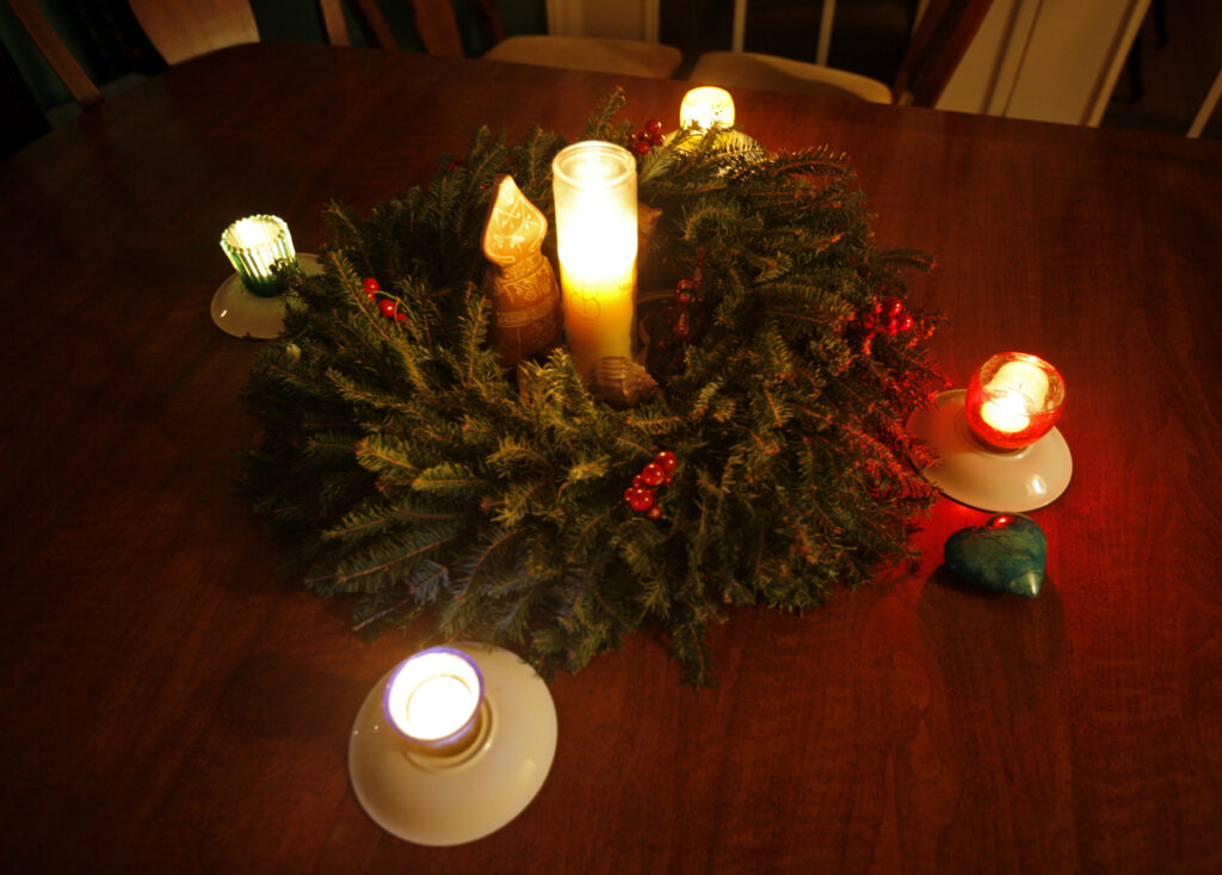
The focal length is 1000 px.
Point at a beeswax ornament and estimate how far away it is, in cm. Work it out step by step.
Location: (519, 276)
Opposite edges: (507, 176), (529, 357)
Apparent span = √((529 − 507)² + (357 − 176)²) = 182 px
Real span ≈ 14.4 cm
Distance = focal length × real span / apparent span = 1000 × 14.4 / 182 = 79.1 cm
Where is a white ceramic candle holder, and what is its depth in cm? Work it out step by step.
Location: (456, 764)
Opposite edges: (363, 806), (554, 706)
Apparent span = √((554 − 363)² + (806 − 706)²) = 216 px
Real span ≈ 14.2 cm
Distance = focal length × real span / apparent span = 1000 × 14.2 / 216 = 65.7 cm
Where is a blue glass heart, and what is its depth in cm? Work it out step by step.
Location: (1000, 555)
Opposite edges: (945, 550), (1047, 559)
Apparent span = √((1047 − 945)² + (559 − 550)²) = 102 px
Real span ≈ 7.5 cm
Distance = focal length × real span / apparent span = 1000 × 7.5 / 102 = 73.5 cm
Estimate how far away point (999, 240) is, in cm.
104.8
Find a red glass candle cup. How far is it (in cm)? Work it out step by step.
Location: (1013, 401)
Opposite edges: (974, 435), (1053, 367)
Apparent span = √((1053 − 974)² + (435 − 367)²) = 104 px
Real span ≈ 8.3 cm
Distance = focal length × real span / apparent span = 1000 × 8.3 / 104 = 79.8 cm
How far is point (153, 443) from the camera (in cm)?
87.0
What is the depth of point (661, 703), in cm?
69.9
